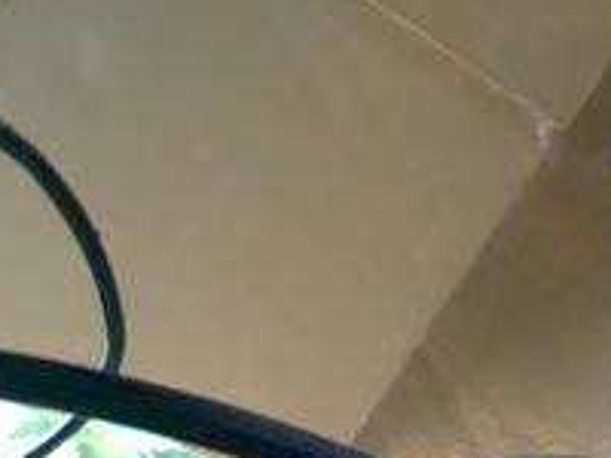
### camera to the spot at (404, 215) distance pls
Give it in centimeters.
Around 87.9 centimetres.

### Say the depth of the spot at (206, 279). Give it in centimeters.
Around 85.7 centimetres.

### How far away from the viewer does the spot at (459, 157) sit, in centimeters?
Around 87.6 centimetres.

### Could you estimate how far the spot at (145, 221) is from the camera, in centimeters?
Around 83.4 centimetres.

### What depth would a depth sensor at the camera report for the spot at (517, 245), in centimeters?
Around 84.5 centimetres.

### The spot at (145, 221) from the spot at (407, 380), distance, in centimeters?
Around 27.2 centimetres.

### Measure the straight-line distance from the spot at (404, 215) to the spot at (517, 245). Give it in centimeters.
Around 9.9 centimetres.

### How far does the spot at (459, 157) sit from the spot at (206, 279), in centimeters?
Around 24.2 centimetres.

